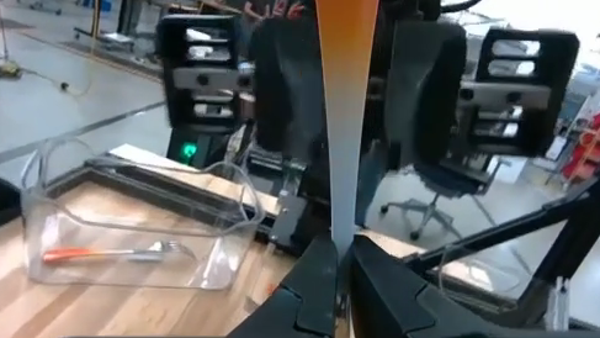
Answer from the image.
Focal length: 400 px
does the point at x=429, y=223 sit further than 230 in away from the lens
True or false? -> False.
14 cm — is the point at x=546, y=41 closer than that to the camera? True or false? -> False.
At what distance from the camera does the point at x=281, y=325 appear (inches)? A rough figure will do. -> 2 in.
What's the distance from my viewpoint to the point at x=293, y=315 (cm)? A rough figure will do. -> 6 cm.
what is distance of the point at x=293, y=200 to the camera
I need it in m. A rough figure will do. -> 0.71 m.
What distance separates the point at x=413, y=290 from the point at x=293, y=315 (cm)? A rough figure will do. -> 2 cm.
